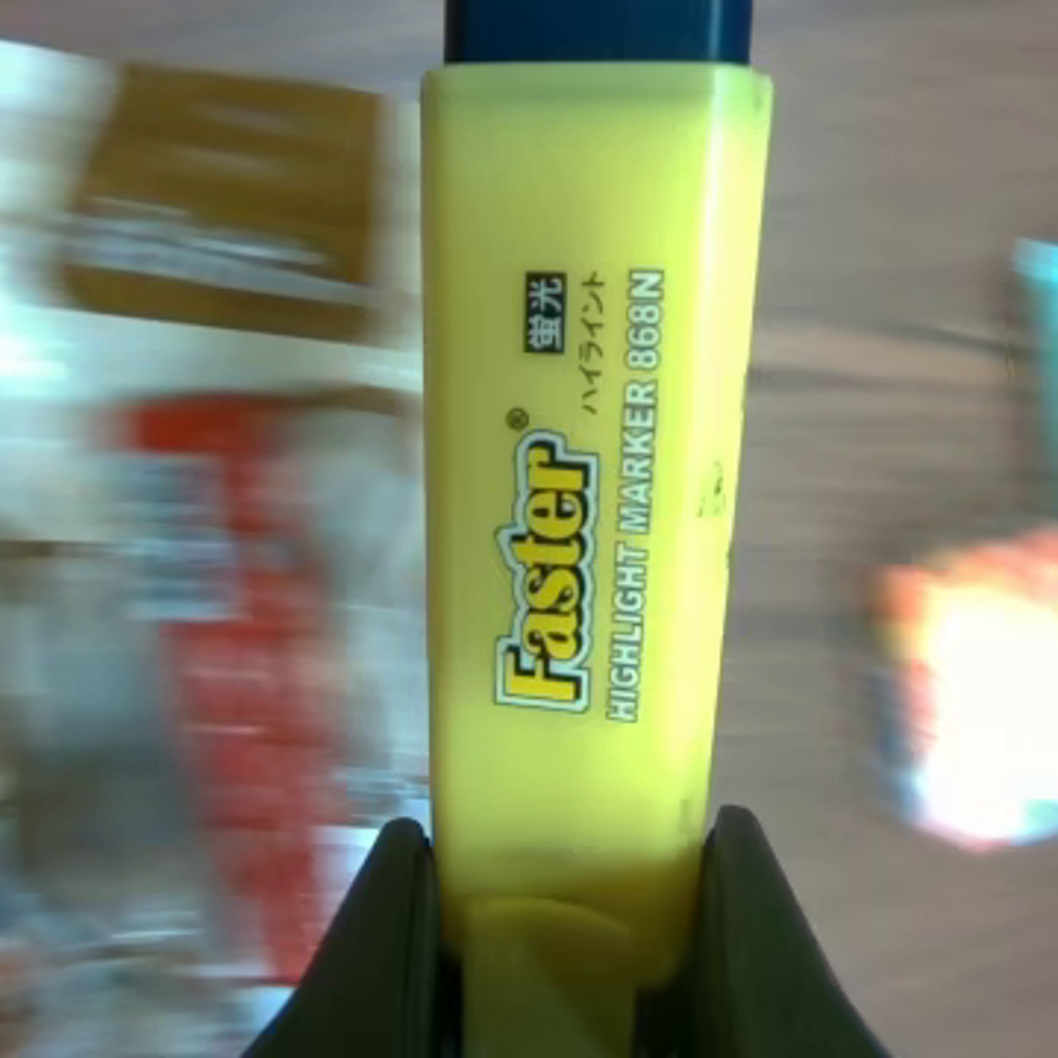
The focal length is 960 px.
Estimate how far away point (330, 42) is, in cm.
20.6
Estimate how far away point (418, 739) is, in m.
0.21
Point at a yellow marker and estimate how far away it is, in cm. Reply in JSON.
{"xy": [589, 157], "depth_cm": 6.1}
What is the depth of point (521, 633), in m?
0.07
